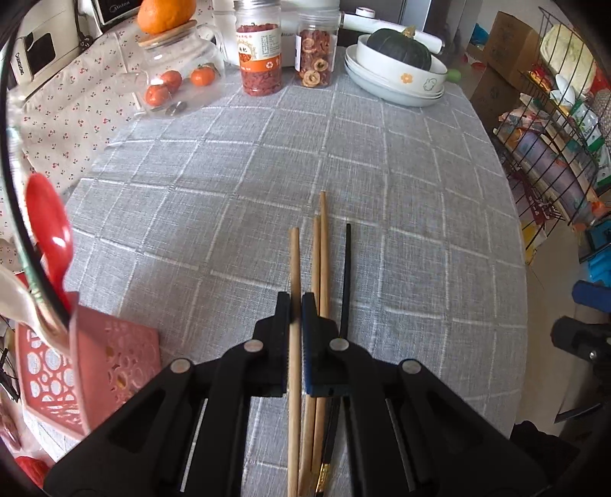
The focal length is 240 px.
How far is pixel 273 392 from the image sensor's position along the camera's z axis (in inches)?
2.66

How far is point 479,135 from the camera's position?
27.7cm

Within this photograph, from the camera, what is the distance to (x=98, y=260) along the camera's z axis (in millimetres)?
175

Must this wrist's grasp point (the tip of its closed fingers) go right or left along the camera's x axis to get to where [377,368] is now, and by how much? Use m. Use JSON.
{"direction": "right", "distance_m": 0.029}

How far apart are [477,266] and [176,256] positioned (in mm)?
286

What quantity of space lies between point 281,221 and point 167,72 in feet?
0.901

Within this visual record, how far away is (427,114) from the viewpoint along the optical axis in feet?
0.928

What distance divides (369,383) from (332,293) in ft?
0.376

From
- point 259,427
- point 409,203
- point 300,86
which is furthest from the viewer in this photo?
point 300,86

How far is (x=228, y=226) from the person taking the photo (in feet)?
0.640

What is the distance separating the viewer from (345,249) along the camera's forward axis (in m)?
0.189

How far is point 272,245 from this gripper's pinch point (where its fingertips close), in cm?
6.9

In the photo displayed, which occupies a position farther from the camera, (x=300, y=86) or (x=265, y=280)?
(x=300, y=86)

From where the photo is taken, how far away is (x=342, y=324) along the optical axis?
0.162m

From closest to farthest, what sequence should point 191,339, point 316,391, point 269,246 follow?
point 316,391 < point 191,339 < point 269,246

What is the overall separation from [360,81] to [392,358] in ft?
1.151

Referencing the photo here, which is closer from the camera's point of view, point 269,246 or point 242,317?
point 242,317

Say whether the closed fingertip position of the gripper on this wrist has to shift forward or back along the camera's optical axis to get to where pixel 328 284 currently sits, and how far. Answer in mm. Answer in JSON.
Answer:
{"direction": "forward", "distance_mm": 42}

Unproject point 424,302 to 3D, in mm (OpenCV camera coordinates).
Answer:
(109, 52, 171)

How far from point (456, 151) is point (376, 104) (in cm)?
13.2

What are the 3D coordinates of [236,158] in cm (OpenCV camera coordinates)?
(-6.1, -8.6, 22.9)

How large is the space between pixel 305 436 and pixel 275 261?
13.8cm

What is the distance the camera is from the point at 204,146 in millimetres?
236

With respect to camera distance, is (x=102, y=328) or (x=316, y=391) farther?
(x=102, y=328)

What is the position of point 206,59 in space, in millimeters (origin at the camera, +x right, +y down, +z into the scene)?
(-133, -274, 256)

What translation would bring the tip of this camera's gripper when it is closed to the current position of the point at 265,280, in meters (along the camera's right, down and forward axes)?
(-0.022, -0.004, 0.047)

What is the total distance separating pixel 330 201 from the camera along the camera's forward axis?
209mm
